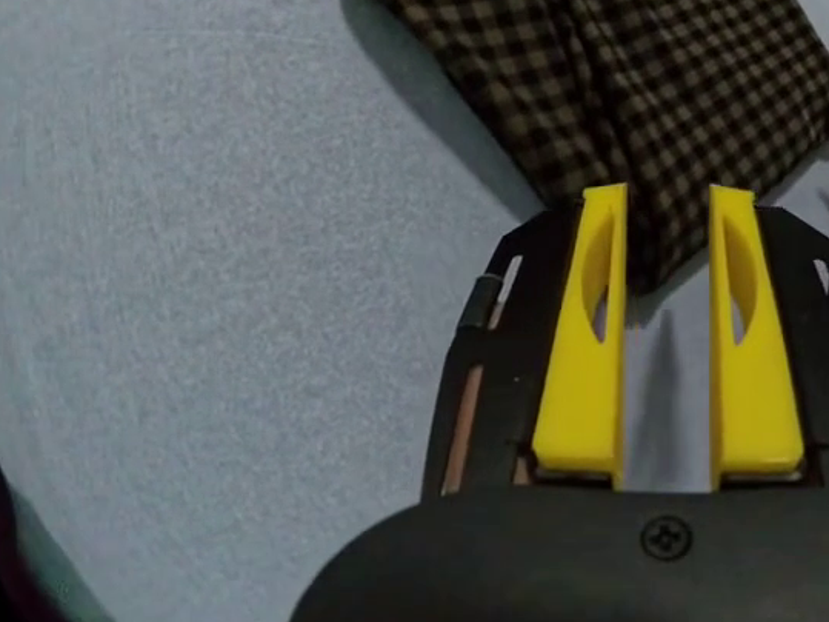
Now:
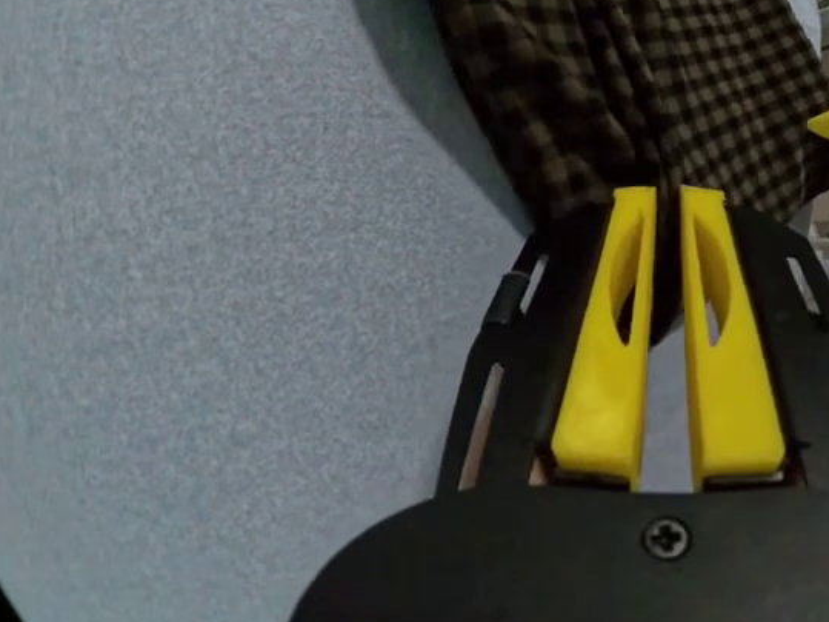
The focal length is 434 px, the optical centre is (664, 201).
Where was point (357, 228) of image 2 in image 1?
[389, 216]
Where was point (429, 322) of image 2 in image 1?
[457, 283]
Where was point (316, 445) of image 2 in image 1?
[373, 391]
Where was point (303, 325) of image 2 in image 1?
[356, 296]
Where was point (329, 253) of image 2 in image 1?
[370, 238]
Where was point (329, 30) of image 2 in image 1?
[344, 70]
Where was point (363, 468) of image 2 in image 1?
[413, 408]
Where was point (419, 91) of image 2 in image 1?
[423, 101]
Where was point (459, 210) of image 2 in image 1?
[471, 189]
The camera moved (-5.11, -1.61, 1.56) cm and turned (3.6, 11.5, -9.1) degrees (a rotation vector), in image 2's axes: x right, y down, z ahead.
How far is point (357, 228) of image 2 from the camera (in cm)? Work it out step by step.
In image 1: (389, 216)
Lens distortion: too large to triangulate
Depth by eye ≈ 13.8 cm
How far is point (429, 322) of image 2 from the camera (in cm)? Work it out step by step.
In image 1: (457, 283)
Lens distortion: too large to triangulate
Depth by eye ≈ 15.5 cm
